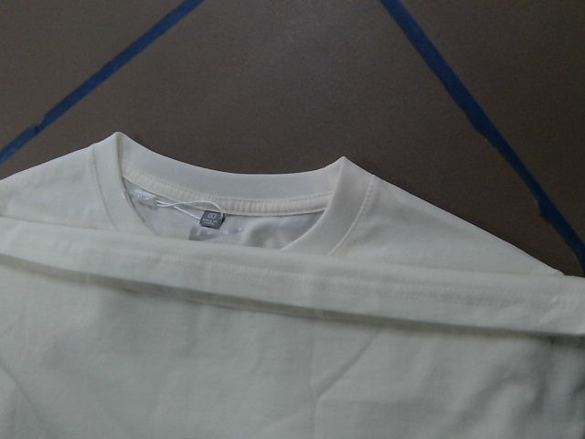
Query: Depth of pixel [540, 344] from the viewer? Roughly is fine. Tell me briefly.
Result: Approximately 24 cm.
Query: Pixel [157, 56] nearer to the lens than pixel [571, 164]? Answer yes or no.
Result: no
Query: For this image, is pixel [272, 337] less than 50 cm away from the camera? Answer yes or no.
Result: yes
Query: Give the 3D distance separating pixel [540, 344] and pixel [25, 241]. Roughly is fine. Tell me briefly.
Result: About 35 cm apart.
